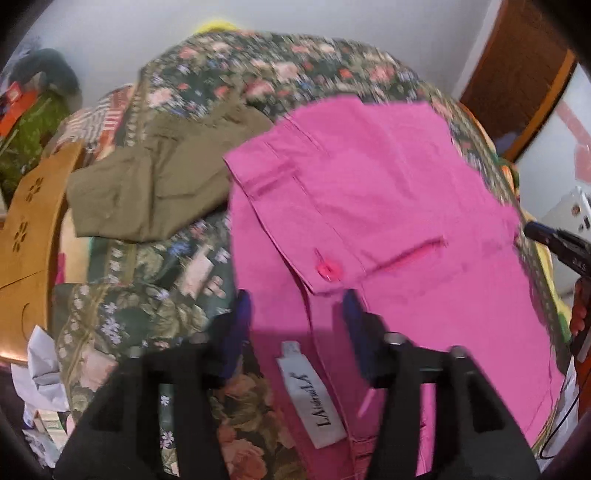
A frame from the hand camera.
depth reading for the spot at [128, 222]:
22.5 centimetres
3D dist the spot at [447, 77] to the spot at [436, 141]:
212.3 centimetres
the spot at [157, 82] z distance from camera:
32.1 centimetres
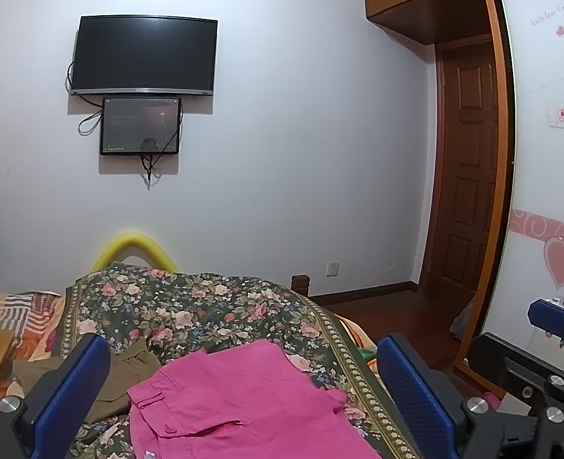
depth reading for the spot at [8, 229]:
123.1 centimetres
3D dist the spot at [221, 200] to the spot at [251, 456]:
147.9 centimetres
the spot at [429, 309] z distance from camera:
217.8 centimetres
